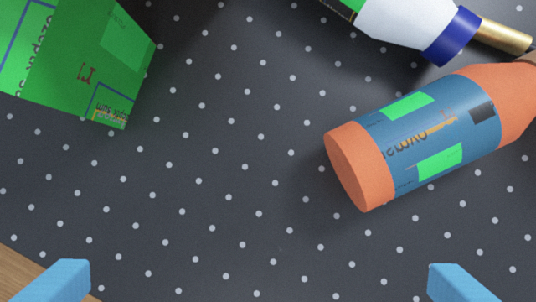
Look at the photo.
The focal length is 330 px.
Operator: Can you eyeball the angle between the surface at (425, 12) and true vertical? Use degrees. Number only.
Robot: 60
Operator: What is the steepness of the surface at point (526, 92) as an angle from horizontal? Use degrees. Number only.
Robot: 23
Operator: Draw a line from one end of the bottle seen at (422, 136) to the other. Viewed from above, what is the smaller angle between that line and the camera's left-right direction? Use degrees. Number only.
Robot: 25
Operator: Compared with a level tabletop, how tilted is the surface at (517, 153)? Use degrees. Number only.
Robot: 0
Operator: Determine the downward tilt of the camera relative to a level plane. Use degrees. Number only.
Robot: 85
